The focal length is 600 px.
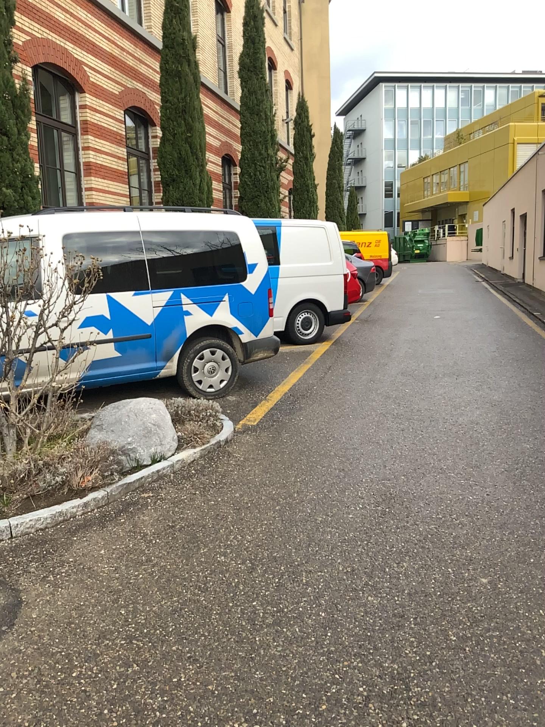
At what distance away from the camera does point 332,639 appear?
2.38m

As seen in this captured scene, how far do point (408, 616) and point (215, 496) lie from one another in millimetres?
1531

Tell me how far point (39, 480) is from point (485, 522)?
2537mm

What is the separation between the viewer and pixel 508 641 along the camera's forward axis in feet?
7.70

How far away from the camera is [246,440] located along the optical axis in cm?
470

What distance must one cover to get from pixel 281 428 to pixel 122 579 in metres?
2.28

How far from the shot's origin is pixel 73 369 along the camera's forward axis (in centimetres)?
409

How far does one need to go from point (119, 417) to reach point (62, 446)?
44 cm

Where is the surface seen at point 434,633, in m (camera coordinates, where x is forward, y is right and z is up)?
(2.40, 0.65, -1.10)

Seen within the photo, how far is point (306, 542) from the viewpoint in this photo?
3.13 metres

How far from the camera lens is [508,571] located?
9.27 feet

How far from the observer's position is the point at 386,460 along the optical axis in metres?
4.21

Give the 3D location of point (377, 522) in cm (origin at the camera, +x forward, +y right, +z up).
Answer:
(332, 58, -92)

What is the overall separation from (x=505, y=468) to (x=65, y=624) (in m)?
2.86

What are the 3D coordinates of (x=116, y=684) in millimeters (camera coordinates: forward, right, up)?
(2141, -549, -1165)

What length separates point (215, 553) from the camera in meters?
3.03

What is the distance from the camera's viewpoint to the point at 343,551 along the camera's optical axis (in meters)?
3.04

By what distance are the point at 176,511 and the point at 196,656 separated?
1.29 meters
